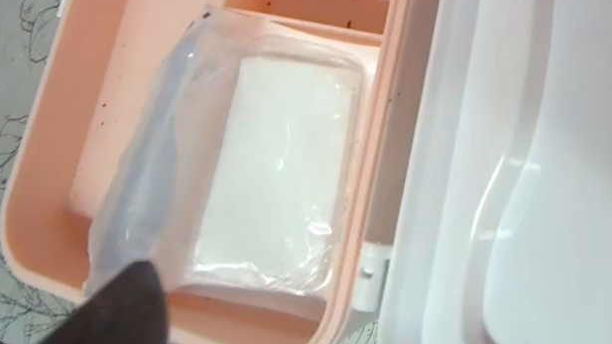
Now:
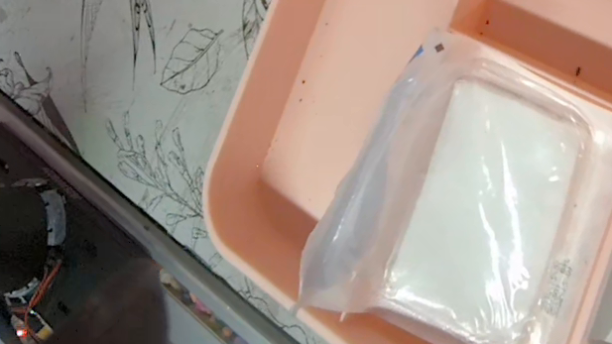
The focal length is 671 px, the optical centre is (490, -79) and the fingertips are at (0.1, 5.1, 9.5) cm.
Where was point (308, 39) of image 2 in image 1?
[106, 63]
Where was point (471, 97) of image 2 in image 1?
[257, 71]
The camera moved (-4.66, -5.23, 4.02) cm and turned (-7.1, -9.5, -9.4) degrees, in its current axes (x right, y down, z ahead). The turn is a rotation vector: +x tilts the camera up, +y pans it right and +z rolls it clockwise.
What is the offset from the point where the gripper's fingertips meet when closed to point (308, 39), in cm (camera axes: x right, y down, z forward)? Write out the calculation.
Match in image 1: (106, 63)
Lens distortion: small
Without the rotation = (106, 63) rotated by (7.1, 9.5, 9.4) degrees = (236, -79)
Shift in y = -79 - 39 = -118 px
Pixels from centre = -79 - (-79) = 0 px
Depth = (focal length · move down - pixels from centre · move ahead) / shift = (671 · (-5.23) - 0 · 4.02) / (-118) = (-3509.33 - 0) / (-118) = -3509.33 / (-118) = 29.7 cm
Right of the camera ≈ -8.1 cm
Down from the camera ≈ 4.9 cm
From the fingertips = (right, down, depth) - fingertips = (-8.1, 4.9, 29.7) - (0.1, 5.1, 9.5) = (-8.2, -0.2, 20.2) cm
Between the fingers? no
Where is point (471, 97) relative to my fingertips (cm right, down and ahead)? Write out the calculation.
Match in image 1: (257, 71)
Lens distortion: small
Without the rotation = (257, 71) rotated by (7.1, 9.5, 9.4) degrees = (365, -47)
Shift in y = -47 - 97 = -144 px
Pixels from centre = -47 - (-79) = 32 px
Depth = (focal length · move down - pixels from centre · move ahead) / shift = (671 · (-5.23) - 32 · 4.02) / (-144) = (-3509.33 - 128.64) / (-144) = -3637.97 / (-144) = 25.3 cm
Right of the camera ≈ -0.7 cm
Down from the camera ≈ 6.2 cm
From the fingertips = (right, down, depth) - fingertips = (-0.7, 6.2, 25.3) - (0.1, 5.1, 9.5) = (-0.8, 1.1, 15.8) cm
Between the fingers? no
